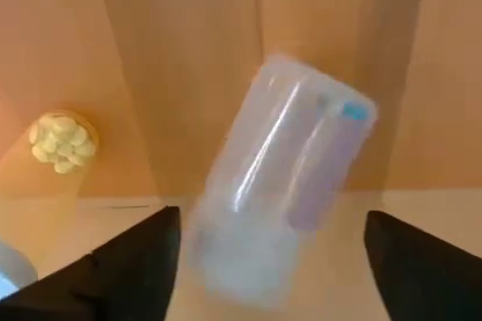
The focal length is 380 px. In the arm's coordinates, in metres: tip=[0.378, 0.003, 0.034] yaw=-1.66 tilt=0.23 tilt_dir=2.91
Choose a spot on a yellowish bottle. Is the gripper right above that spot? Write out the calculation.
Yellowish bottle: pixel (0, 231)
Going straight down, the gripper lands at: (275, 156)
Error right in the image ≈ -0.068 m
Error up in the image ≈ 0.013 m, ignoring height (the point only appears below the landing spot because of the viewpoint)
Image right, in the arm's axes = (cos(yaw), sin(yaw)) = (cos(-1.66), sin(-1.66)) = (-0.089, -0.996)
Image up, in the arm's axes = (-sin(yaw), cos(yaw)) = (0.996, -0.089)
Move = error right × image right + error up × image up = -0.068 × (-0.089, -0.996) + 0.013 × (0.996, -0.089) = (0.019, 0.067) m
New position = tip + move = (0.378, 0.003) + (0.019, 0.067) = (0.397, 0.070) m
Length of the move = √(0.019² + 0.067²) = 0.070 m
Lined up (within 0.02 m)? 0.070 ≥ 0.02, so no
